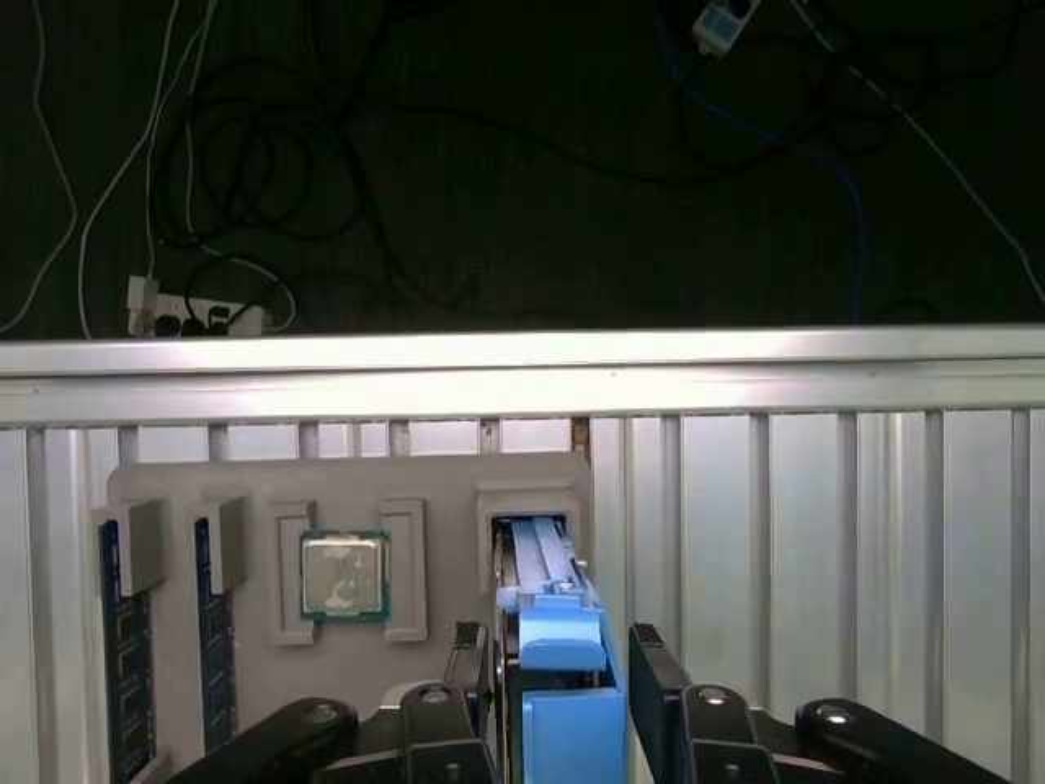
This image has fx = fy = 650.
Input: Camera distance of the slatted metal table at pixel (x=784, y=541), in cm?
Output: 29 centimetres.
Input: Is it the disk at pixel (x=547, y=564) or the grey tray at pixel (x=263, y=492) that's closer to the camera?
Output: The disk.
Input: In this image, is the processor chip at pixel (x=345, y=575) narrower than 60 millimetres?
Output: Yes.
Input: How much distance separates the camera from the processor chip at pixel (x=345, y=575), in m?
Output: 0.26 metres.
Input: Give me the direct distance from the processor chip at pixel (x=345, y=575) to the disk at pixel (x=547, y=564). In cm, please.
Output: 12 centimetres.
